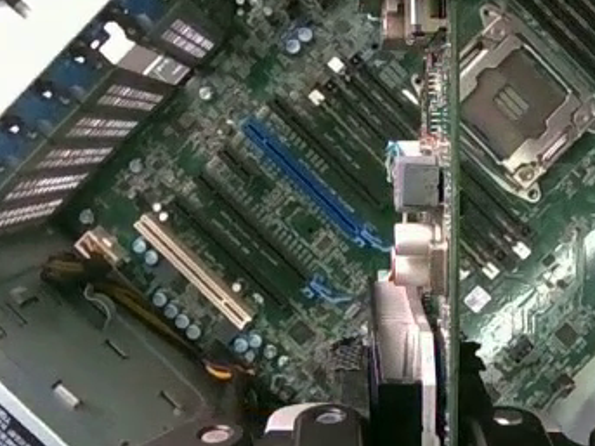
estimated 3D distance, the motherboard seen at [248, 216] to the spot at pixel [405, 351] - 10.7 inches
estimated 3D distance, the spot at pixel [181, 370] to the spot at pixel [590, 28] - 12.0 inches
estimated 3D distance, the spot at pixel [56, 120] to the spot at pixel [174, 295] - 5.8 inches
estimated 3D distance, the spot at pixel [125, 143] to the spot at pixel [304, 89] - 4.3 inches
